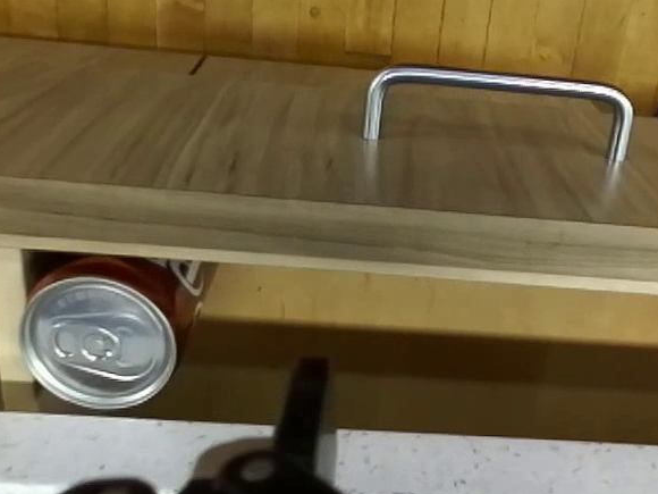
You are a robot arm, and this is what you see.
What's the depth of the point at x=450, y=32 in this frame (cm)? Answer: 99.6cm.
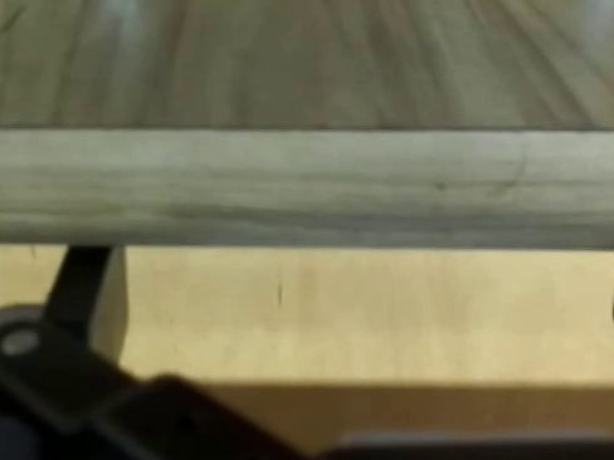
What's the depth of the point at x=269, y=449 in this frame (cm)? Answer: 9.2cm.
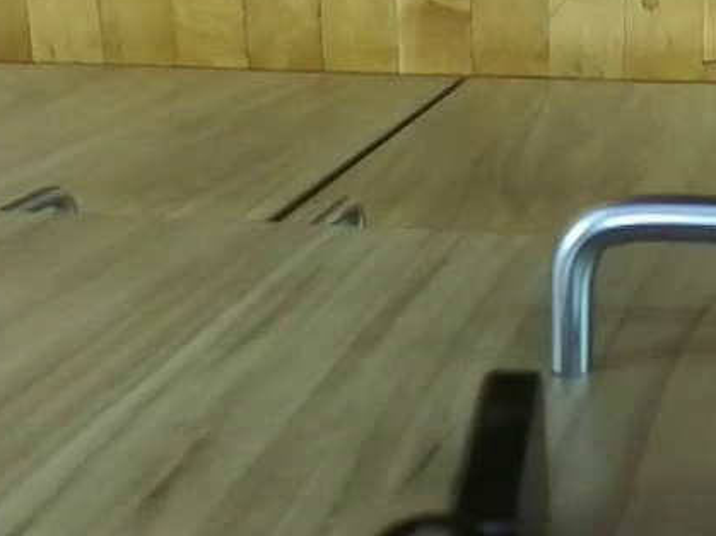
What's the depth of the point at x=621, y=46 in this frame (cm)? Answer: 85.7cm.
